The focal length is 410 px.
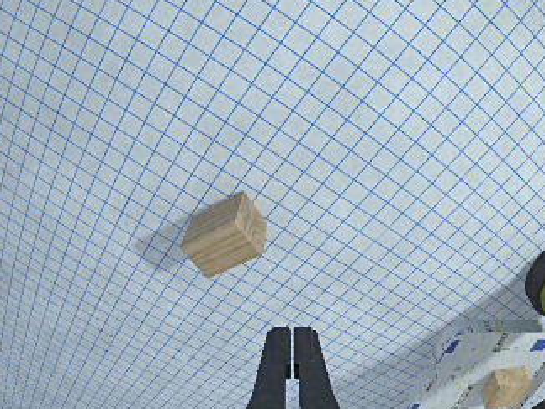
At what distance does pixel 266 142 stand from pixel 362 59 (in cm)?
8.3

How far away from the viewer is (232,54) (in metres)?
0.242

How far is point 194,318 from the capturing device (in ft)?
1.206

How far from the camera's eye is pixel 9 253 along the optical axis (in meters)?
0.347

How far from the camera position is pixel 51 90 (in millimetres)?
260

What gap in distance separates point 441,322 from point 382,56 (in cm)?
25.1

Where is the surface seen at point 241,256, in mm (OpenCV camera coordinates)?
(-21, 35, 273)

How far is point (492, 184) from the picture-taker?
0.274 m

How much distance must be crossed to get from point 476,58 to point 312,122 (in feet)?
0.383

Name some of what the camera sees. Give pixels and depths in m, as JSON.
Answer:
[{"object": "block", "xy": [226, 236], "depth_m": 0.265}, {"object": "tray", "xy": [475, 367], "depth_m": 0.385}]

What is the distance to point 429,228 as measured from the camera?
298 millimetres

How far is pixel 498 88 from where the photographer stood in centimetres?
23.7

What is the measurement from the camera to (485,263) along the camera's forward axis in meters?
0.313

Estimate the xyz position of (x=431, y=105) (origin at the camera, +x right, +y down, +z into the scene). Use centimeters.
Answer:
(10.3, -6.5, 24.8)
